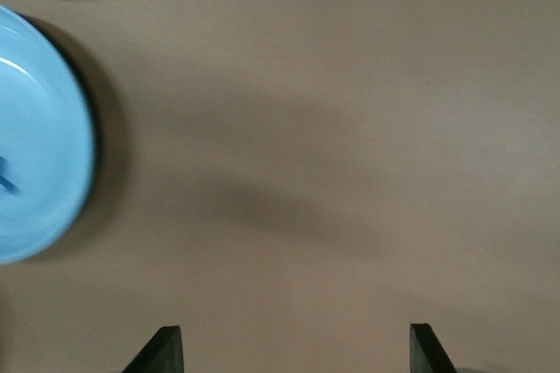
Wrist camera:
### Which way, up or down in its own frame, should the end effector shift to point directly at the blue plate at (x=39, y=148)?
Shift up.

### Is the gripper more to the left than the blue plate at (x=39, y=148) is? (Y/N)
N

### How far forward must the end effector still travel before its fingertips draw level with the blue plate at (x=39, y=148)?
Still 0.143 meters.

